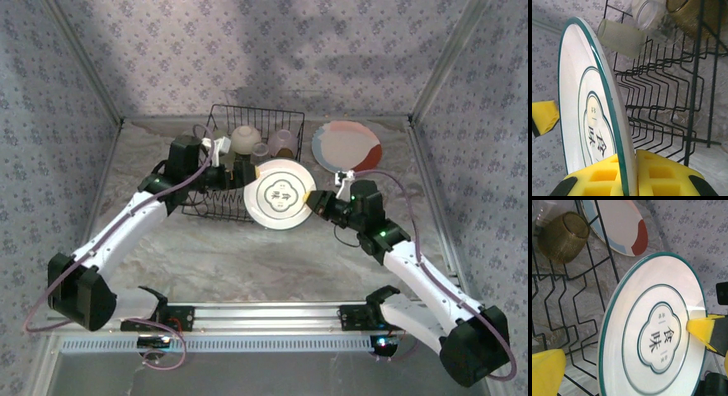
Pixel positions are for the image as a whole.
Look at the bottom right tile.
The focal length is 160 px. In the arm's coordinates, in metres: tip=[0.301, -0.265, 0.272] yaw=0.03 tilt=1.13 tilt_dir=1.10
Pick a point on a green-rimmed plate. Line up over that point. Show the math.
Green-rimmed plate: at (653, 334)
Where the gripper would land: (607, 362)
Error right in the picture ≈ 0.068 m
Error up in the picture ≈ 0.037 m
Picture right, in the arm's axes = (cos(yaw), sin(yaw)) = (cos(0.03), sin(0.03)) = (1.000, 0.030)
Picture up, in the arm's axes = (-sin(yaw), cos(yaw)) = (-0.030, 1.000)
Move = error right * picture right + error up * picture up = 0.068 * (1.000, 0.030) + 0.037 * (-0.030, 1.000) = (0.067, 0.039) m
New position = tip + move = (0.301, -0.265) + (0.067, 0.039) = (0.368, -0.226) m
Length of the move = sqrt(0.067^2 + 0.039^2) = 0.078 m
Lined up already (within 0.02 m)? 0.078 >= 0.02, so no
